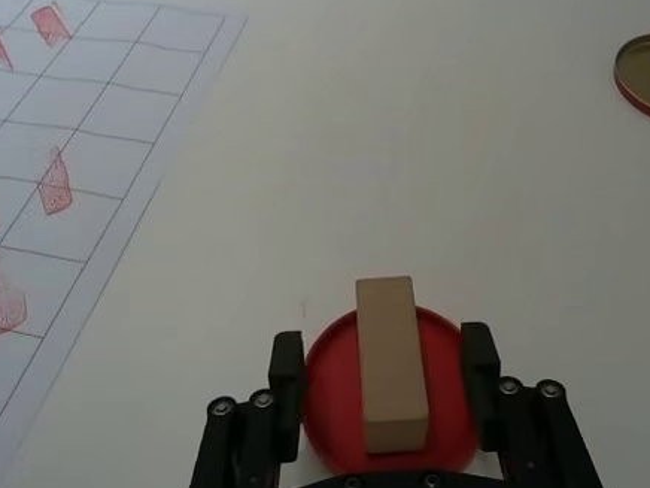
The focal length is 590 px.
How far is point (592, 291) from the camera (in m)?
0.232
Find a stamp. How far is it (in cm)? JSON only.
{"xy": [391, 366], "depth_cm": 17.3}
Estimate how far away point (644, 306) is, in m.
0.228
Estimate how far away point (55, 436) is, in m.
0.197
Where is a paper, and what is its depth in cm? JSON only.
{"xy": [27, 215], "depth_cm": 24.9}
